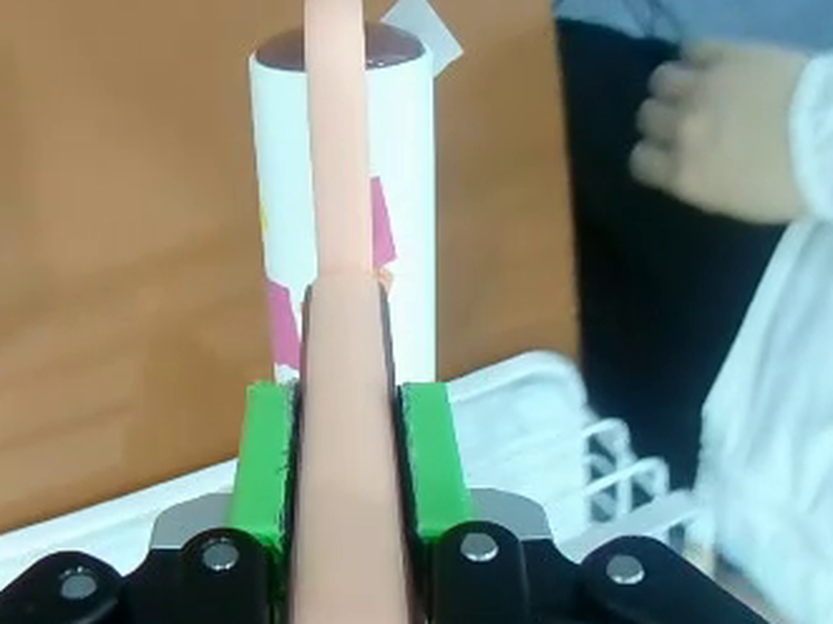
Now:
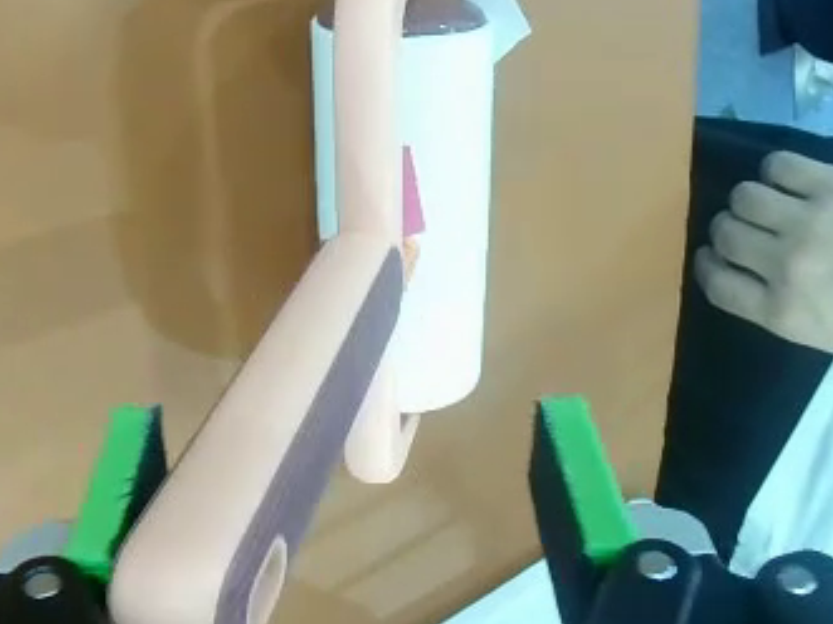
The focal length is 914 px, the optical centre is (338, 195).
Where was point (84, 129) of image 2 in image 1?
out of view
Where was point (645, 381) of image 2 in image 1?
[542, 234]
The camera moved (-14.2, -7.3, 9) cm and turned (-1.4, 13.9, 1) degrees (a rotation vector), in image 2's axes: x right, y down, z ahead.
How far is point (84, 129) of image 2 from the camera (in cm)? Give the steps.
Same point in image 1: out of view, so can't triangulate
Depth by eye: about 20.5 cm
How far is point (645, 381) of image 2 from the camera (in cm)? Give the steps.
Same point in image 1: (542, 234)
Lens distortion: too large to triangulate
Depth by eye: about 37.4 cm
